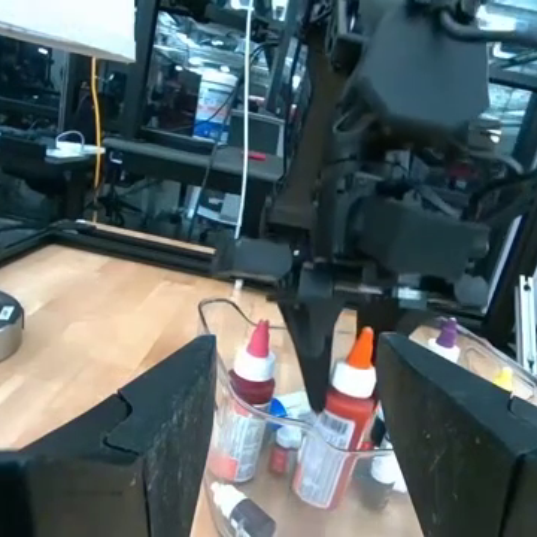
Question: Side offset from my fingertips to the white cap @ x=354, y=381?
1. right: 1.8 in
2. left: 1.8 in
Answer: 1. right: 1.8 in

Question: Which way should the end effector shift to line up with the red bottle @ x=324, y=470, left or right?
1. left
2. right
Answer: 2. right

Question: would 10 in of forward travel leave the gripper short of the white cap @ x=354, y=381
1. No
2. Yes
Answer: 1. No

Question: Approach-axis distance from fingertips to the red bottle @ x=324, y=470, please.
1. 2.9 in
2. 6.2 in
3. 13.0 in
Answer: 2. 6.2 in

Question: Self-check: in my camera frame, up or down to aim at the white cap @ x=354, y=381?
1. up
2. down
Answer: 2. down

